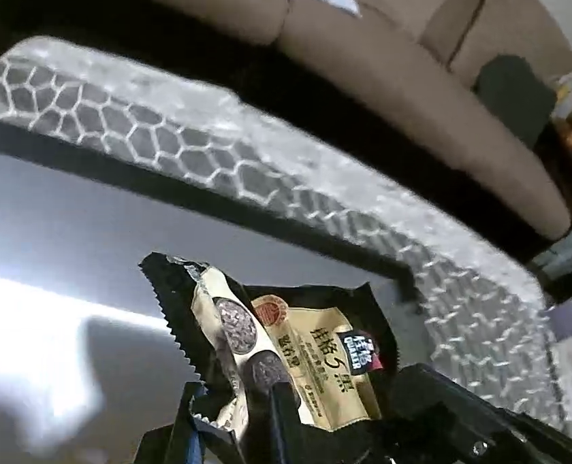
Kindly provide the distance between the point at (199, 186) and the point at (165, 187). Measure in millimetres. 14 mm
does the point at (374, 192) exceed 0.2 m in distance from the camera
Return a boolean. true
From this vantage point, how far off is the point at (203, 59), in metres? 0.865 m
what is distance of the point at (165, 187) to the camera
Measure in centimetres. 16.5 cm
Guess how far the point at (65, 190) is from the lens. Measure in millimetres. 154 mm
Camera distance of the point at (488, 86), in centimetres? 135.9 cm
